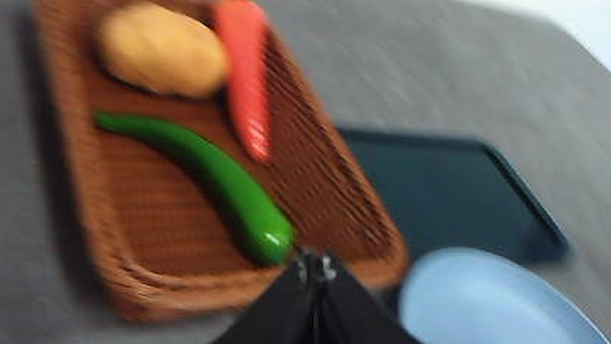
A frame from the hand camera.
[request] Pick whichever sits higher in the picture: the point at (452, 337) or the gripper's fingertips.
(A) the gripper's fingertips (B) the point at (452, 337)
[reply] A
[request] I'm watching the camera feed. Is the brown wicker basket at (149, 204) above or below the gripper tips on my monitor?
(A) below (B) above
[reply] B
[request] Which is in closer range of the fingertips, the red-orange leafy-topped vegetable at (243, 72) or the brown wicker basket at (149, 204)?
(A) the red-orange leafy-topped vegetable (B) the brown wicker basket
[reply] B
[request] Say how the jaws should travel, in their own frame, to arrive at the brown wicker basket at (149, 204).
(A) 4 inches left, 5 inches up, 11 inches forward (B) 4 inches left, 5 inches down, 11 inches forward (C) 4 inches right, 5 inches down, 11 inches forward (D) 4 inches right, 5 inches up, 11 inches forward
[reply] B
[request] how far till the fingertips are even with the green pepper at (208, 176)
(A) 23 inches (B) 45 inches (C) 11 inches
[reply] C
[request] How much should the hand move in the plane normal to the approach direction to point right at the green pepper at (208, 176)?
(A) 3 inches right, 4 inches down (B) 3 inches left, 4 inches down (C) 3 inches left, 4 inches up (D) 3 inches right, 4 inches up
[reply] B
